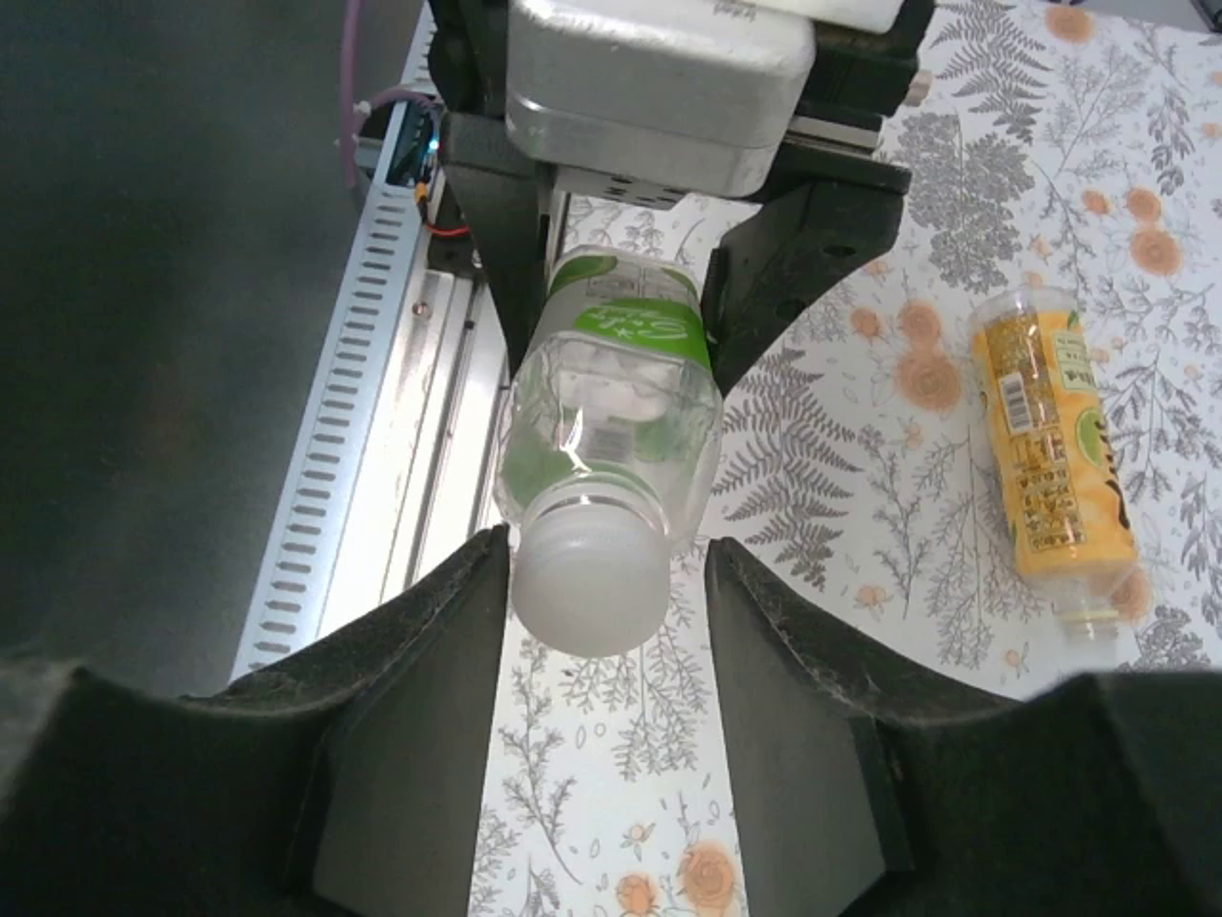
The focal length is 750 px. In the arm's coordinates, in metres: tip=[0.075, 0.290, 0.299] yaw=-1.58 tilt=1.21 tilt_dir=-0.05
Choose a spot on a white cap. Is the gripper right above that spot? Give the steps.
White cap: at (592, 572)
Going straight down, the gripper lands at: (605, 552)
Error right in the image ≈ -0.003 m
Error up in the image ≈ -0.004 m
Image right, in the arm's axes = (cos(yaw), sin(yaw)) = (cos(-1.58), sin(-1.58)) = (-0.009, -1.000)
Image up, in the arm's axes = (-sin(yaw), cos(yaw)) = (1.000, -0.009)
Move = error right × image right + error up × image up = -0.003 × (-0.009, -1.000) + (-0.004) × (1.000, -0.009) = (-0.004, 0.003) m
Goal = tip + move = (0.075, 0.290) + (-0.004, 0.003) = (0.071, 0.293) m
Length of the move = √((-0.004)² + 0.003²) = 0.005 m
Lined up (within 0.02 m)? 0.005 < 0.02, so yes
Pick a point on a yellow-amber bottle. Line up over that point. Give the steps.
Yellow-amber bottle: at (1072, 533)
Going straight down, the gripper lands at: (605, 552)
Error right in the image ≈ 0.280 m
Error up in the image ≈ 0.067 m
Image right, in the arm's axes = (cos(yaw), sin(yaw)) = (cos(-1.58), sin(-1.58)) = (-0.009, -1.000)
Image up, in the arm's axes = (-sin(yaw), cos(yaw)) = (1.000, -0.009)
Move = error right × image right + error up × image up = 0.280 × (-0.009, -1.000) + 0.067 × (1.000, -0.009) = (0.064, -0.281) m
Goal = tip + move = (0.075, 0.290) + (0.064, -0.281) = (0.139, 0.009) m
Length of the move = √(0.064² + (-0.281)²) = 0.288 m
Lined up before moving (within 0.02 m)? 0.288 ≥ 0.02, so no
